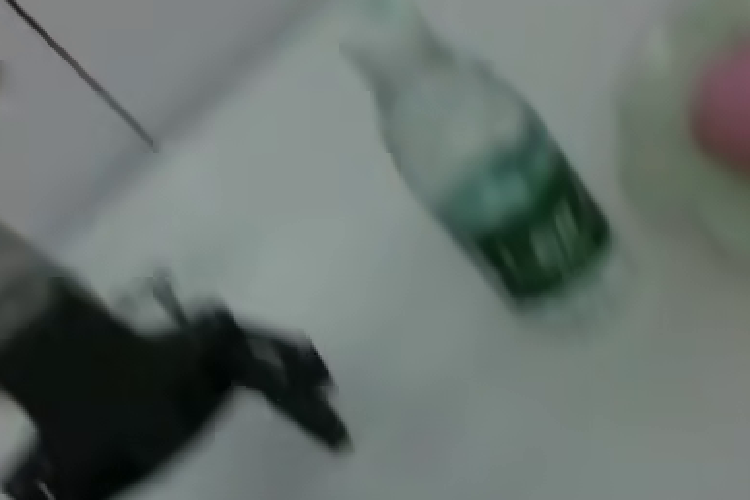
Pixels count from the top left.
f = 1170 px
Looking through the camera, the bottle at [471, 148] is about forty-five centimetres away.
Width-wise, the bottle at [471, 148] comes in at six centimetres.
